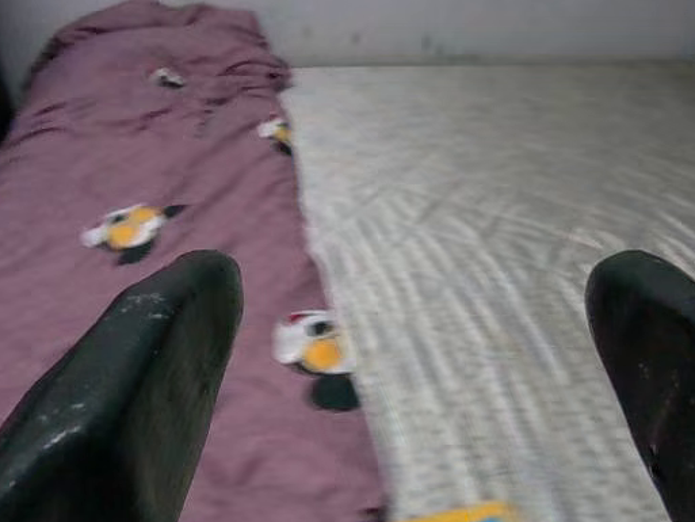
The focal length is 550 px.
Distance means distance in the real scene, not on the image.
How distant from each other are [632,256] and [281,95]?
1.101m

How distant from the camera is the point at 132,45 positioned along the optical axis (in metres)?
1.053

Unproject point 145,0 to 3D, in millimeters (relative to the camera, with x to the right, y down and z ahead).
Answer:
(-409, -529, 1131)

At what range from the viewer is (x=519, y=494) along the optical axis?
1.446ft

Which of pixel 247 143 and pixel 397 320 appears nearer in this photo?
pixel 397 320

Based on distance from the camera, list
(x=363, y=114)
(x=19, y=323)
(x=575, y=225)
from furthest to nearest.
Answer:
1. (x=363, y=114)
2. (x=575, y=225)
3. (x=19, y=323)

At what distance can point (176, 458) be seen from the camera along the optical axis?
3.09 inches

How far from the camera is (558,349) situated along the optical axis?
0.570 meters

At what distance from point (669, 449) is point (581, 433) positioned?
462mm

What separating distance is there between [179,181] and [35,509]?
769 mm

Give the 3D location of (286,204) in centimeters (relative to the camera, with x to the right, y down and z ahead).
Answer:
(-8.2, -7.7, 74.9)

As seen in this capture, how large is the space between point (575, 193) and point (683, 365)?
840 millimetres

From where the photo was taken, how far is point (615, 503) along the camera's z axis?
0.434 meters

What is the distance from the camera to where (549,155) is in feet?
3.108

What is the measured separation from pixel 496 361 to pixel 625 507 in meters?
0.172

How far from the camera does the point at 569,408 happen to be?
0.508m

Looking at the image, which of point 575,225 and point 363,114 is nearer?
point 575,225

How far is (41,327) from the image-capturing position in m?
0.569

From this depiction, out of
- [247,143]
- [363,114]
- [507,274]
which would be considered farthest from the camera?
[363,114]

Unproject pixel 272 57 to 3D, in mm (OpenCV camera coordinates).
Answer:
(-152, -418, 1134)

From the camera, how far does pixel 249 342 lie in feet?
1.779

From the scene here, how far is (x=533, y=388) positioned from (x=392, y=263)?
0.234m

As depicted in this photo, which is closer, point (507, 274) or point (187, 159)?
point (507, 274)
